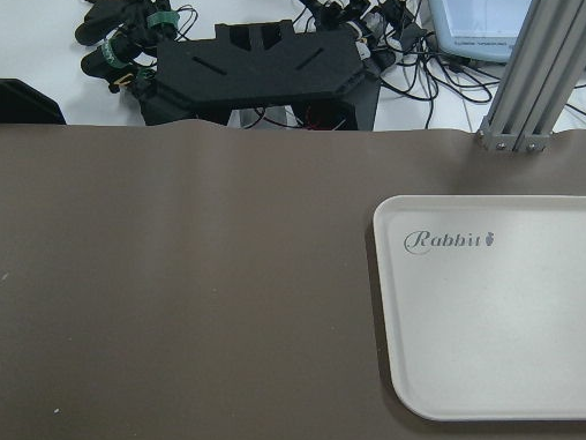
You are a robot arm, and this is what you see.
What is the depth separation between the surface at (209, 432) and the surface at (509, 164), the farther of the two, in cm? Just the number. 17.5
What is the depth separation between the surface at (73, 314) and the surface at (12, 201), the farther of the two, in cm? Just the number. 7.7
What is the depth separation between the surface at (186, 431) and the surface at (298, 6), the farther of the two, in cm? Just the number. 54.4
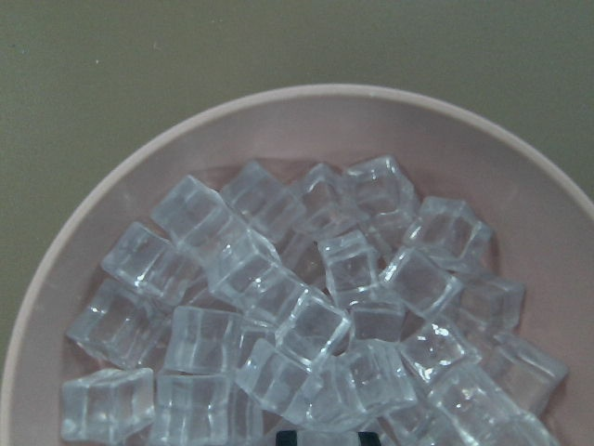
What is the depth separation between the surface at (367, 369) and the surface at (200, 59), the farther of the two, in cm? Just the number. 6.9
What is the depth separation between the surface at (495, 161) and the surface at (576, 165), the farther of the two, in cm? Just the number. 7.9
